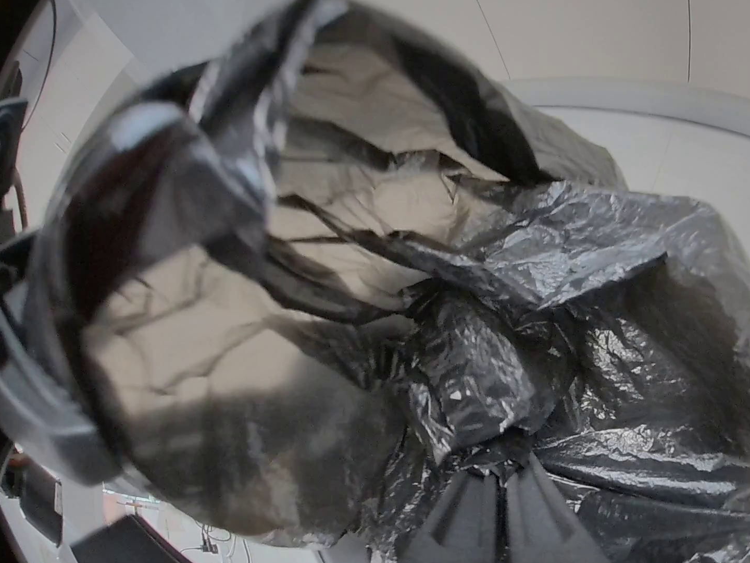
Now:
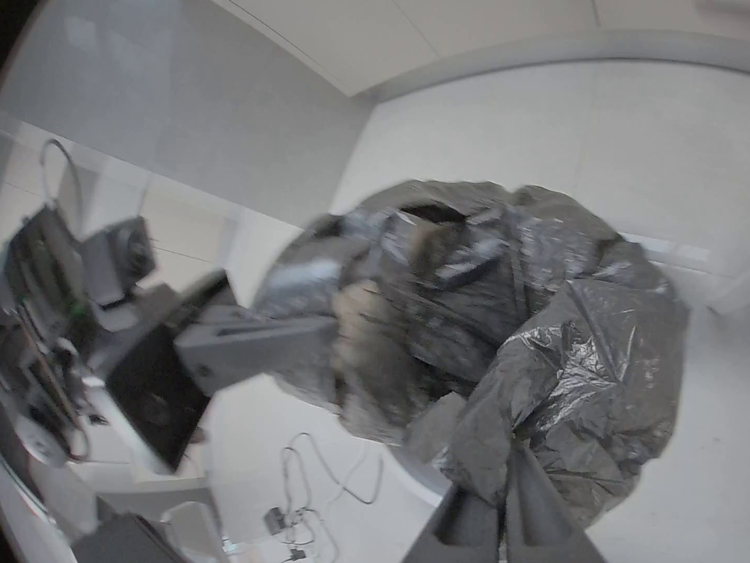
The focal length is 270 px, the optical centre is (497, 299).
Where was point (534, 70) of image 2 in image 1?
[603, 114]
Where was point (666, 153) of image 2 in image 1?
[738, 232]
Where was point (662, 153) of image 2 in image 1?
[733, 232]
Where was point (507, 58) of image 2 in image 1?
[578, 95]
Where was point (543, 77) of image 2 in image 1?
[611, 123]
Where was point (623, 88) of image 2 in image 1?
[697, 152]
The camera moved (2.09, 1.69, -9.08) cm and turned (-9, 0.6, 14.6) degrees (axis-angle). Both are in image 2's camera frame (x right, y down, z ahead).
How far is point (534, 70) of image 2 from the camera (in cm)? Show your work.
In image 1: (603, 114)
Lens distortion: too large to triangulate
Depth ≈ 52.4 cm
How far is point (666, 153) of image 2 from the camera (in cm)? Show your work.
In image 1: (738, 232)
Lens distortion: too large to triangulate
Depth ≈ 37.6 cm
